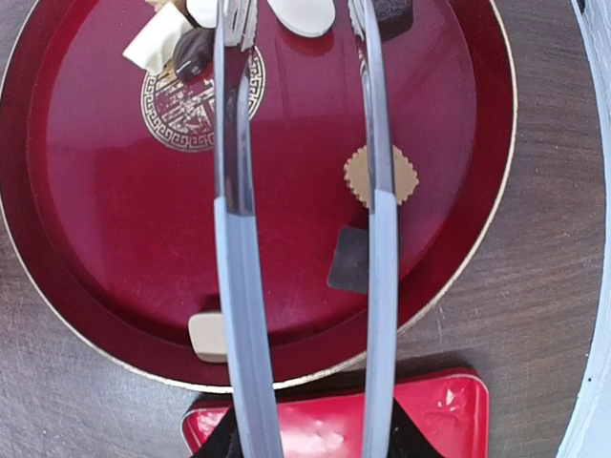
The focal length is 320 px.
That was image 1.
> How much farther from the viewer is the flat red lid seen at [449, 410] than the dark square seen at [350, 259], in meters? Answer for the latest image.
0.024 m
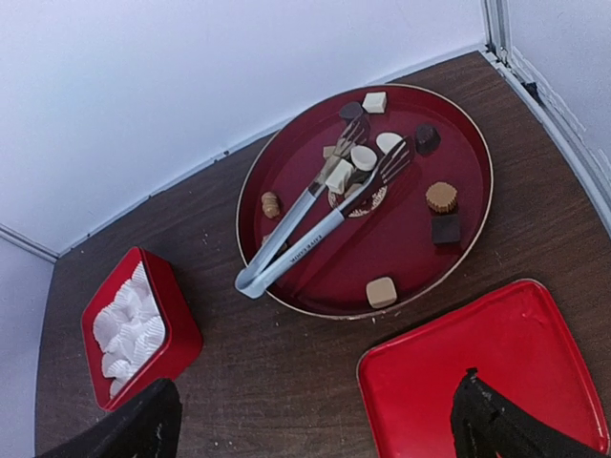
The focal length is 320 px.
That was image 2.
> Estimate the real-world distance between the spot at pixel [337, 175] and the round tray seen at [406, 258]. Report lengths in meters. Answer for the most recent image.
0.121 m
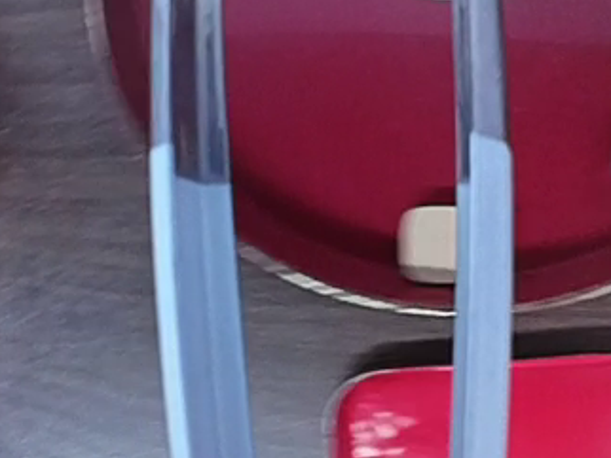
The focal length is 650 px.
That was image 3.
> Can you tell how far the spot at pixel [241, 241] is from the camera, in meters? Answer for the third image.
0.230 m
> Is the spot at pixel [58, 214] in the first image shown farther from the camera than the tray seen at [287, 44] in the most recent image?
no
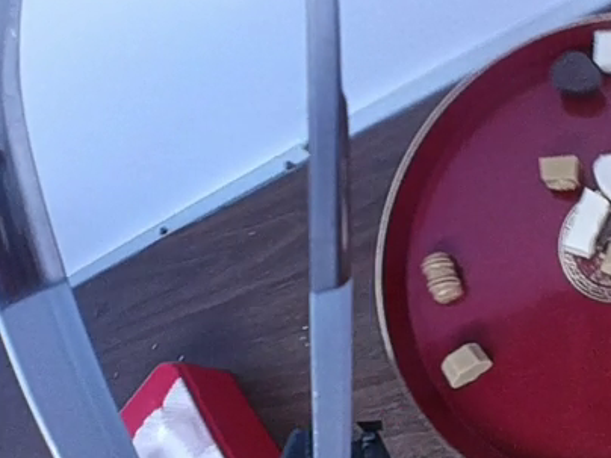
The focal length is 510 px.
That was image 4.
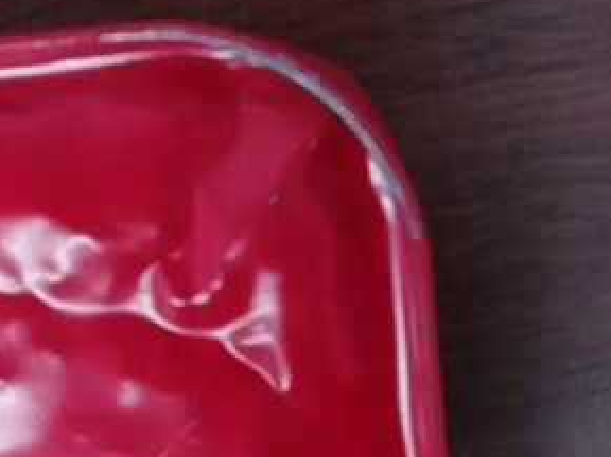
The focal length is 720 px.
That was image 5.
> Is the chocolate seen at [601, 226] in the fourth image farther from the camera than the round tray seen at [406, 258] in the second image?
no
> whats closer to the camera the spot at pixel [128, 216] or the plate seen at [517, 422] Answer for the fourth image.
the plate seen at [517, 422]
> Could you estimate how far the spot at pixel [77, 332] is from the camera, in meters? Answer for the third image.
0.281 m
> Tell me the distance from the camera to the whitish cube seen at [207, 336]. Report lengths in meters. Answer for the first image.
0.151 m
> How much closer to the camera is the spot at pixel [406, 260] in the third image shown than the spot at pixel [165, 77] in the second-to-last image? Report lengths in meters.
0.161 m
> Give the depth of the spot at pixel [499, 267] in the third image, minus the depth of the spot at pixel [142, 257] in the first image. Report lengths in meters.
-0.100 m
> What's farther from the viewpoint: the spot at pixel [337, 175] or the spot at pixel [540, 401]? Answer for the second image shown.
the spot at pixel [337, 175]
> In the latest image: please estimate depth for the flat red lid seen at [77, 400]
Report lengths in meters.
0.079 m
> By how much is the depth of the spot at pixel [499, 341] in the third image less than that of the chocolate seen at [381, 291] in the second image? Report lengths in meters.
0.229 m
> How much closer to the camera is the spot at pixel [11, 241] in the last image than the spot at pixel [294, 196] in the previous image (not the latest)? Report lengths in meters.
0.366 m
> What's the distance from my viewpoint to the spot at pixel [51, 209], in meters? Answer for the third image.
0.284 m
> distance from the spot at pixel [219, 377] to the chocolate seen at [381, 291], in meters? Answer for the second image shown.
0.213 m
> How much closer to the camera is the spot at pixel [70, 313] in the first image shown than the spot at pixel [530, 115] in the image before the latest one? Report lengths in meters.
0.175 m
